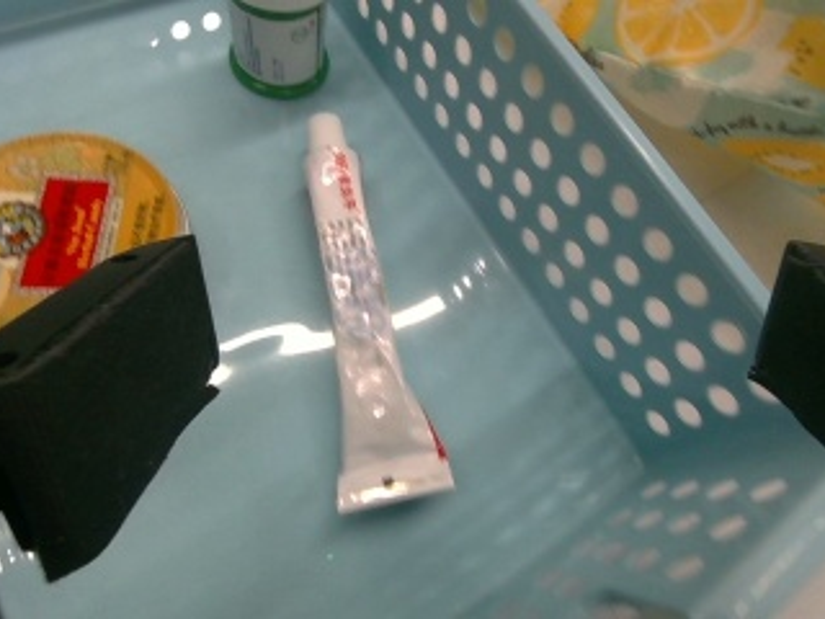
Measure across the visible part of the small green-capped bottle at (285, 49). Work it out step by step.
Real span ≈ 3.5 cm
Edge pixels: (230, 49), (323, 49)
Span in pixels = 323 − 230 = 93 px
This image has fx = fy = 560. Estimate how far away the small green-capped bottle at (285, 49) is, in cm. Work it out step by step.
Distance from the camera = focal length × real span ÷ span in pixels = 560 × 3.5 ÷ 93 = 21.1 cm
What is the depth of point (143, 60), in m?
0.220
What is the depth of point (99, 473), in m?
0.063
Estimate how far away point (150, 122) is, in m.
0.210
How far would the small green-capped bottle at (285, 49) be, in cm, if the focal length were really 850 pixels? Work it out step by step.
Distance from the camera = focal length × real span ÷ span in pixels = 850 × 3.5 ÷ 93 = 32.0 cm
